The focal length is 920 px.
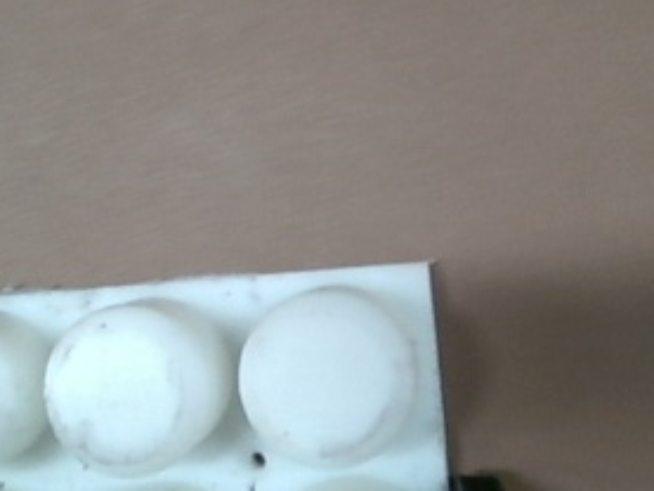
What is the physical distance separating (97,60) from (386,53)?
0.05m

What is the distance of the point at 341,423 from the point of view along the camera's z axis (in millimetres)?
139

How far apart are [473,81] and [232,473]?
78mm

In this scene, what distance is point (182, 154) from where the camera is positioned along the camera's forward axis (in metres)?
0.17

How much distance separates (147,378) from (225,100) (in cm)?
5.3

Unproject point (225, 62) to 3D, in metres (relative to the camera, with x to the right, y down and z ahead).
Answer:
(-0.019, -0.034, 0.166)

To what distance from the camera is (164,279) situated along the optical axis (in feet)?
0.55

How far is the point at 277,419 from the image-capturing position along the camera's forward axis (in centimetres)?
14.0

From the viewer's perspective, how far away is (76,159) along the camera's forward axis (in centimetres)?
17.0

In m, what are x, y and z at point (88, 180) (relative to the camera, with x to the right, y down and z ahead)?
(-0.045, -0.012, 0.170)

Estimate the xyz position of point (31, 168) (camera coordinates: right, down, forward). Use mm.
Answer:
(-56, -15, 172)

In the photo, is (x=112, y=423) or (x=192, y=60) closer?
(x=112, y=423)

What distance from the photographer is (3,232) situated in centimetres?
17.2

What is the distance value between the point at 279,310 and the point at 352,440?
2.2cm

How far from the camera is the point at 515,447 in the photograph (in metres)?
0.16

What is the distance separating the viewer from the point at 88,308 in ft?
0.53

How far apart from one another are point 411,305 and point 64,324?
0.198ft

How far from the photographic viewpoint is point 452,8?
0.16 metres

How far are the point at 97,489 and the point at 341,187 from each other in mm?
66

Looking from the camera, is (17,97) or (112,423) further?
(17,97)

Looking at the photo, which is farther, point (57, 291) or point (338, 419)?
point (57, 291)
